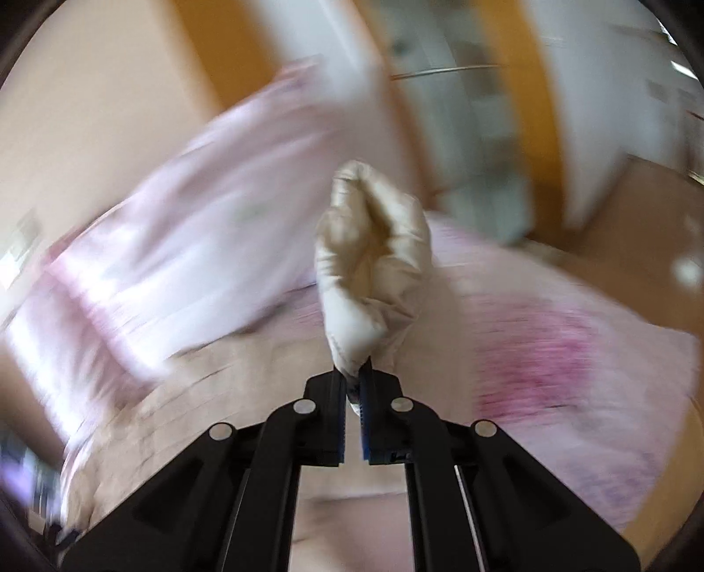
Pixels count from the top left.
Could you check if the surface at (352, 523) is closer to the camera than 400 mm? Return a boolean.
true
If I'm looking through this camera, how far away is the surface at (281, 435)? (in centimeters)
6.5 cm
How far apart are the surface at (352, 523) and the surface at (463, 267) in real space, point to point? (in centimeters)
33.6 cm
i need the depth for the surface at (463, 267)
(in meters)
0.356 m
